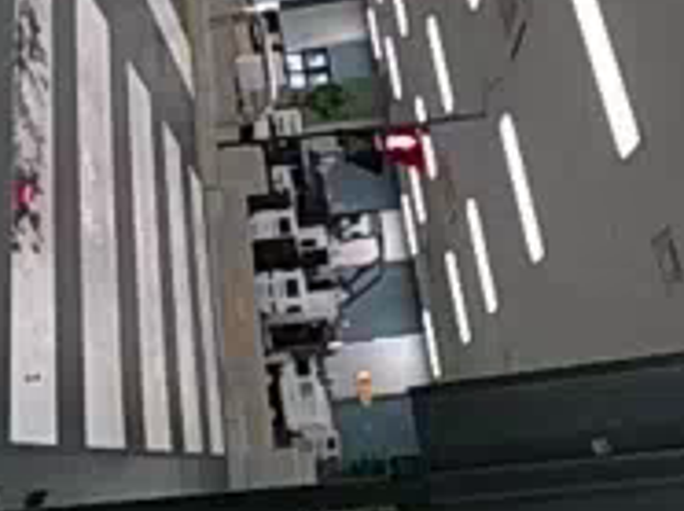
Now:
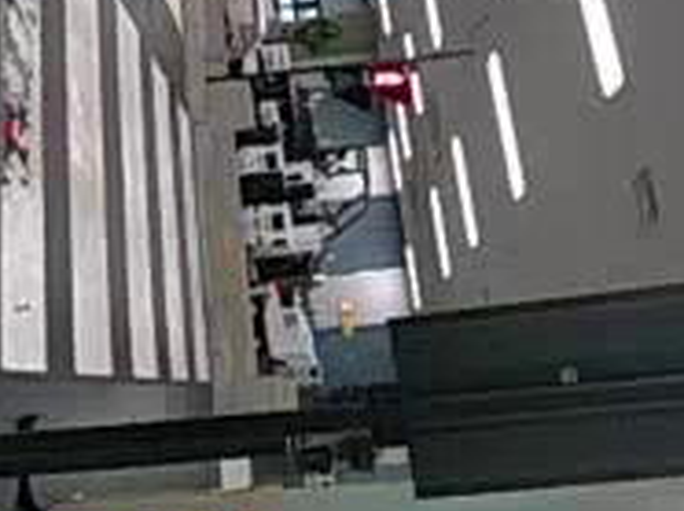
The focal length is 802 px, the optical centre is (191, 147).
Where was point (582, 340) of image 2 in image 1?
[615, 407]
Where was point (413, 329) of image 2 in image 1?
[439, 396]
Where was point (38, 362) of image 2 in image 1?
[49, 434]
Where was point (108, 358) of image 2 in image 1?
[120, 430]
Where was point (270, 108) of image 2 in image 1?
[282, 173]
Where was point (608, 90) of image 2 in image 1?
[623, 150]
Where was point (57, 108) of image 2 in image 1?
[69, 173]
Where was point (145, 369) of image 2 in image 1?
[158, 442]
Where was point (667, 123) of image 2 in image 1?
out of view
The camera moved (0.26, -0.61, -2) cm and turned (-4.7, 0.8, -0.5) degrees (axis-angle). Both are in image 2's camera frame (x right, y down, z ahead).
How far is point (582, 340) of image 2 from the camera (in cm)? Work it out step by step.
Same point in image 1: (615, 407)
Lens distortion: small
With the camera's turn undone = (615, 407) rotated by (4.7, -0.8, 0.5) degrees = (589, 338)
Parallax in x = 589 − 582 = 7 px, too small to triangulate
Depth ≈ 153.8 cm
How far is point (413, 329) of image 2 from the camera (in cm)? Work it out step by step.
Same point in image 1: (439, 396)
Lens distortion: small
With the camera's turn undone = (439, 396) rotated by (4.7, -0.8, 0.5) degrees = (420, 327)
Parallax in x = 420 − 413 = 7 px, too small to triangulate
Depth ≈ 160.4 cm
